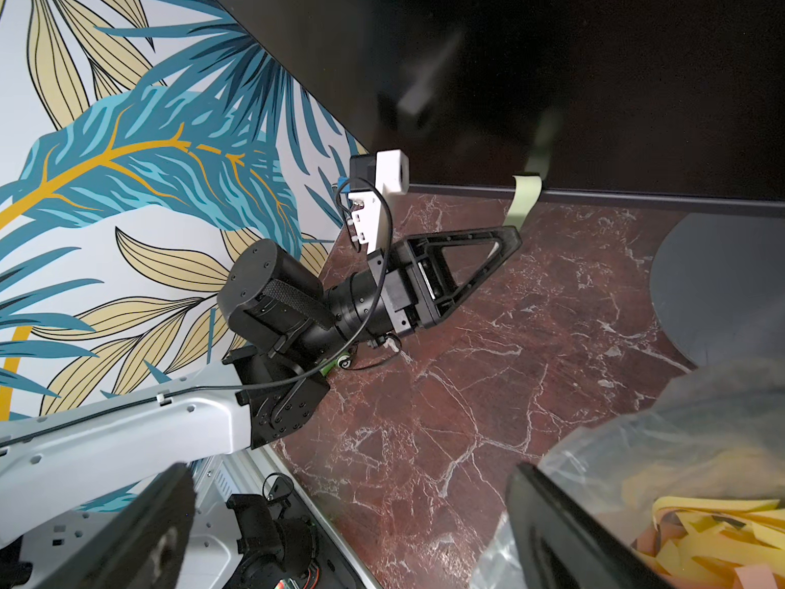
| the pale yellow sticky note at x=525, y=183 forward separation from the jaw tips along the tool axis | 210 millimetres |
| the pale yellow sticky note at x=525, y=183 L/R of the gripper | right |
